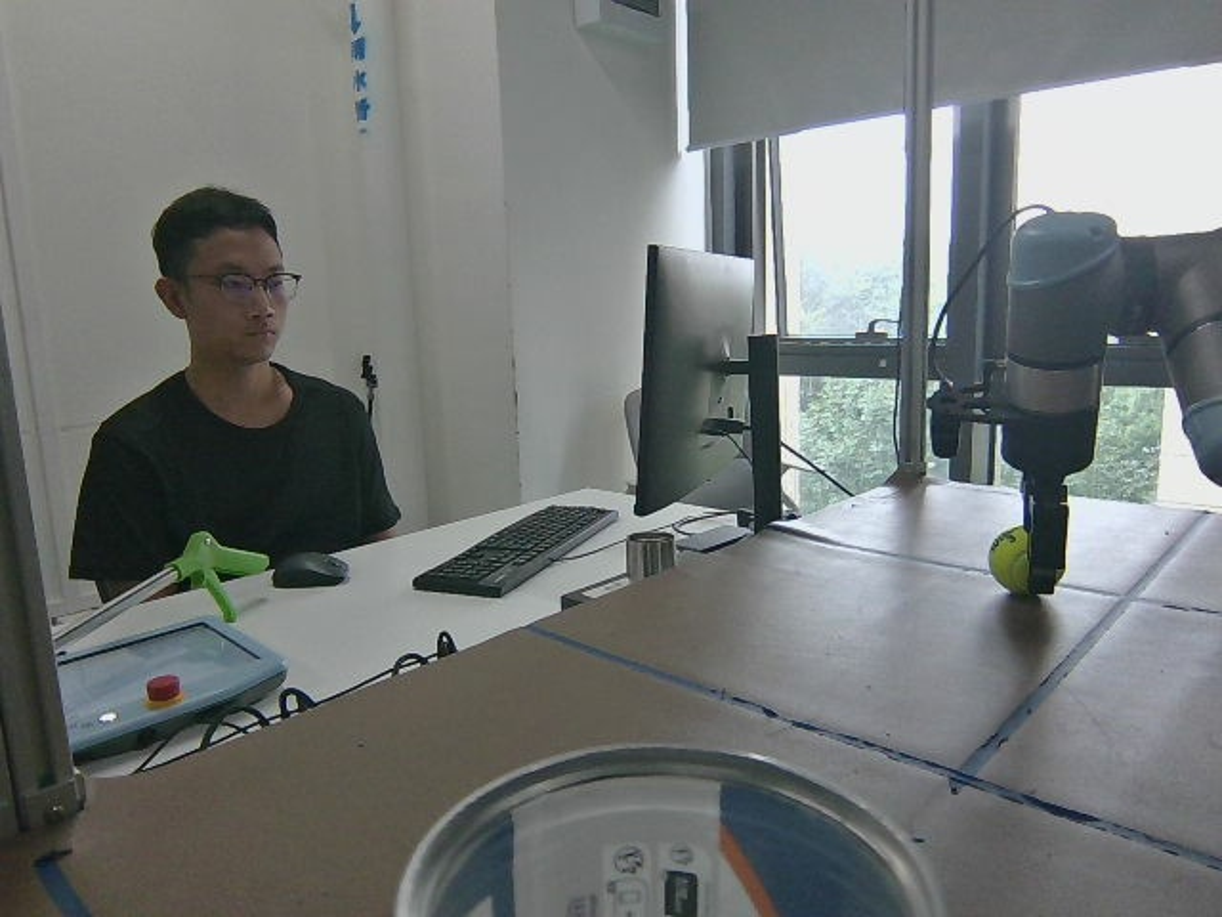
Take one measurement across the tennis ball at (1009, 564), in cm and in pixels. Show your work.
Actual span ≈ 5.7 cm
Opposite edges: (1008, 530), (1010, 591)
Span in pixels = √((1010 - 1008)² + (591 - 530)²) = 61 px
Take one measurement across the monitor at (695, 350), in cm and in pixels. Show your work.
Actual span ≈ 32.2 cm
Opposite edges: (693, 491), (697, 250)
Span in pixels = √((697 - 693)² + (491 - 250)²) = 241 px
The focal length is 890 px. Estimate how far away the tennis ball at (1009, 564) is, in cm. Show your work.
Distance from the camera = focal length × actual span / span in pixels = 890 × 5.7 / 61 = 83.2 cm
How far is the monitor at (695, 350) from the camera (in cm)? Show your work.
Distance from the camera = focal length × actual span / span in pixels = 890 × 32.2 / 241 = 118.9 cm
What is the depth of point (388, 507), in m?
1.650
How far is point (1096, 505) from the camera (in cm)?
118.6
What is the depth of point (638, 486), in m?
1.063
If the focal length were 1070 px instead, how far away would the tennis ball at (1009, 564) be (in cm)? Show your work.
Distance from the camera = focal length × actual span / span in pixels = 1070 × 5.7 / 61 = 100.0 cm
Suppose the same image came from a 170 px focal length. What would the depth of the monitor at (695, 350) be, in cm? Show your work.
Distance from the camera = focal length × actual span / span in pixels = 170 × 32.2 / 241 = 22.7 cm
